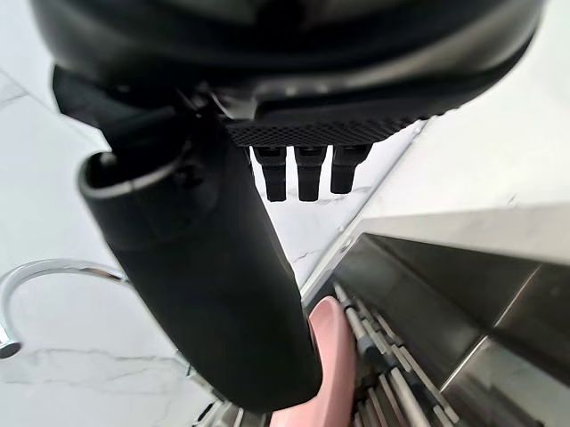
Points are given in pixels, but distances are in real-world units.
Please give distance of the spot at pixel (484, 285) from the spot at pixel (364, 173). Close to 15 inches.
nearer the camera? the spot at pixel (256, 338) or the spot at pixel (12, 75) The nearer one is the spot at pixel (256, 338).
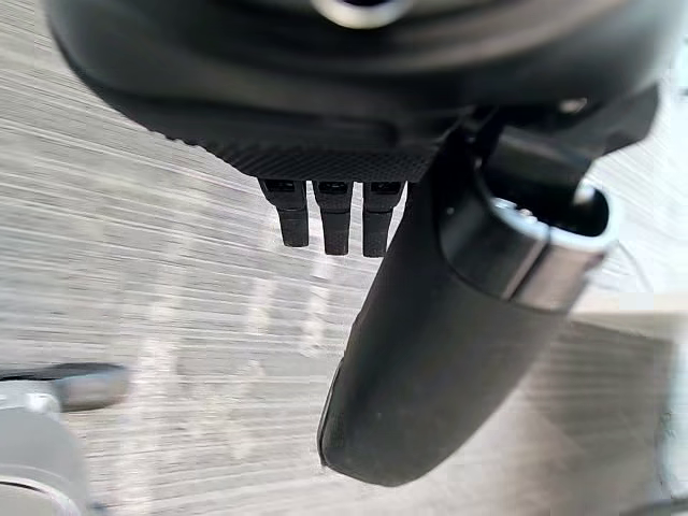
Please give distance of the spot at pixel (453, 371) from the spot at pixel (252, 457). Close to 25 inches.
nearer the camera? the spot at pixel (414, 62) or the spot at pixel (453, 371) The nearer one is the spot at pixel (414, 62).
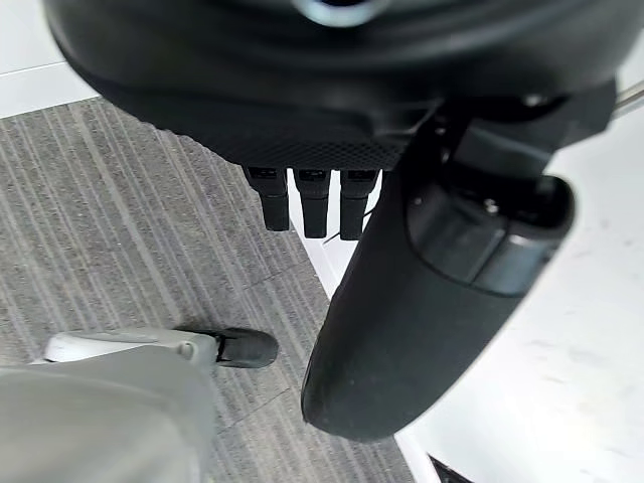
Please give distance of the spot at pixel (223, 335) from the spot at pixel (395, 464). Close to 17 inches.
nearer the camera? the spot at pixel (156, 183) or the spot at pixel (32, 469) The nearer one is the spot at pixel (32, 469).
